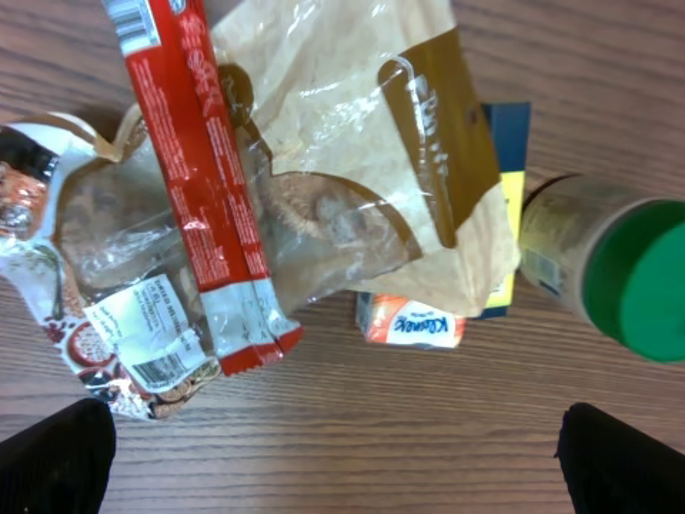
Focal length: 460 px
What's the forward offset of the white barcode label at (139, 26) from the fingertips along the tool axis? 9.3 cm
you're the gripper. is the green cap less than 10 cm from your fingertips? no
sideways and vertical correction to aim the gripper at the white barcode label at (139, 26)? left: 6.5 cm, then up: 7.7 cm
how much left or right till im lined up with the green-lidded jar right: 11.8 cm
